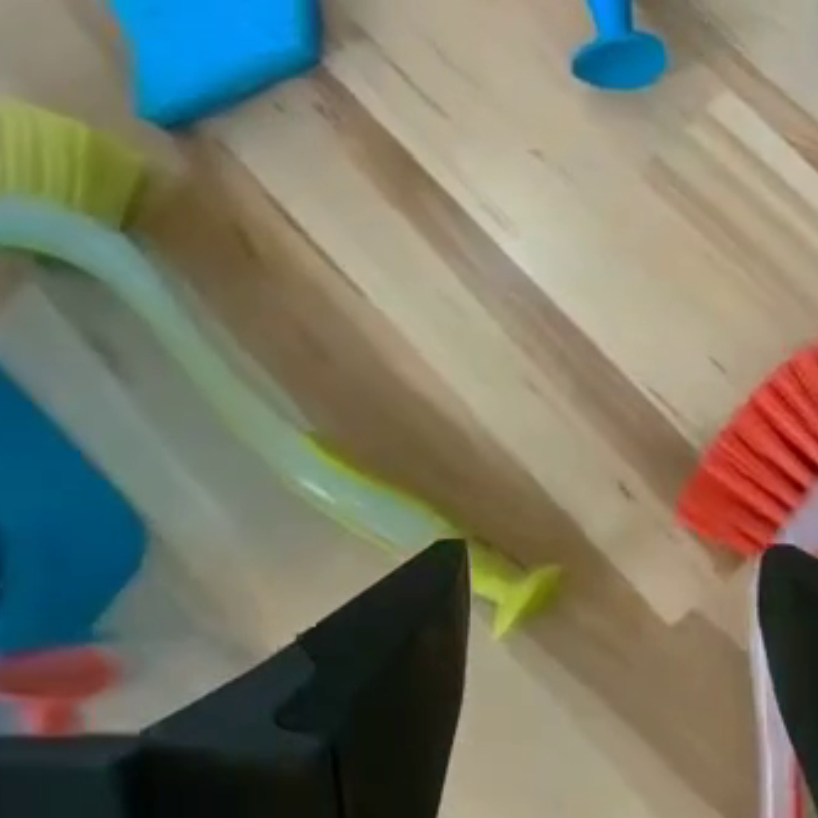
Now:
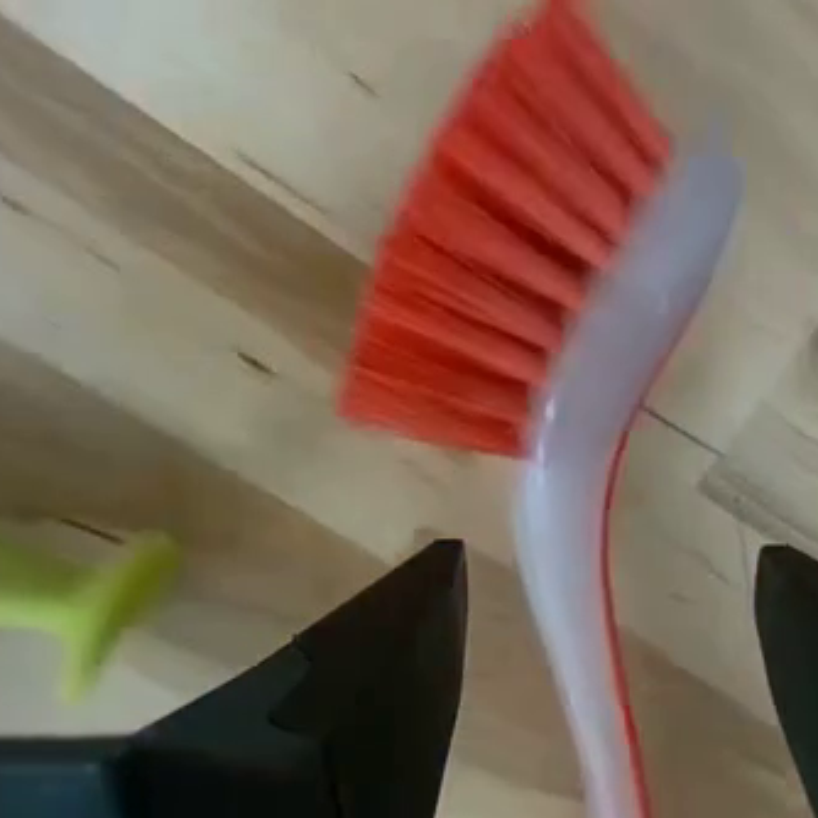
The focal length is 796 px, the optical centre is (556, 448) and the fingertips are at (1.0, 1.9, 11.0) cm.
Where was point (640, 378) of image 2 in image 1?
out of view
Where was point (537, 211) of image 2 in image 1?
[799, 436]
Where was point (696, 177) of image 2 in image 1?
out of view
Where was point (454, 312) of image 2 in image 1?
[748, 480]
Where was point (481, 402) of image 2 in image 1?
[751, 529]
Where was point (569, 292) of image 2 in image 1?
[810, 481]
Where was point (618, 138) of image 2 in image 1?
out of view
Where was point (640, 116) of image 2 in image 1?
out of view
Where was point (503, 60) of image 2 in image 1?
[793, 362]
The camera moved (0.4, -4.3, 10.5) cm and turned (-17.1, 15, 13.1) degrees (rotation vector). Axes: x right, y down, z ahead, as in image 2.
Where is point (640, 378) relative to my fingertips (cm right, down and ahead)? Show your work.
Same point in image 1: out of view, so can't triangulate
Estimated depth ≈ 12.1 cm
Right of the camera = (x - centre x) * depth / focal length = (640 - 556) * 12.1 / 796 = 1.3 cm
Down from the camera = (y - centre y) * depth / focal length = (378 - 448) * 12.1 / 796 = -1.1 cm
From the fingertips = (right, down, depth) - fingertips = (1.3, -1.1, 12.1) - (1.0, 1.9, 11.0) = (0.3, -3.0, 1.1) cm
Would closing now pinch that exact spot? no
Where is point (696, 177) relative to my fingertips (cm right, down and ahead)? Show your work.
Same point in image 1: out of view, so can't triangulate
Estimated depth ≈ 11.3 cm
Right of the camera = (x - centre x) * depth / focal length = (696 - 556) * 11.3 / 796 = 2.0 cm
Down from the camera = (y - centre y) * depth / focal length = (177 - 448) * 11.3 / 796 = -3.8 cm
From the fingertips = (right, down, depth) - fingertips = (2.0, -3.8, 11.3) - (1.0, 1.9, 11.0) = (1.0, -5.7, 0.3) cm
Would closing now pinch that exact spot? no
